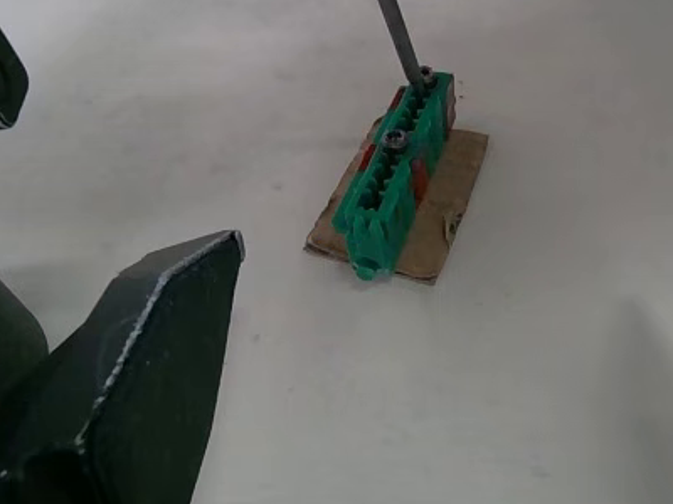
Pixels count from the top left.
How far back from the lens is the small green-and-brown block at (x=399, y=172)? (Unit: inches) approx. 4.9 in
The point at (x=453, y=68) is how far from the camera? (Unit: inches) approx. 6.4 in
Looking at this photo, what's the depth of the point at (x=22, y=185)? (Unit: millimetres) approx. 157 mm
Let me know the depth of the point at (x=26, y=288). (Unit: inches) approx. 5.4 in
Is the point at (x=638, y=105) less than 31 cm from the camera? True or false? true
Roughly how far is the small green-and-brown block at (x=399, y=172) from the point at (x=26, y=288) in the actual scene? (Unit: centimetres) approx. 7.7 cm
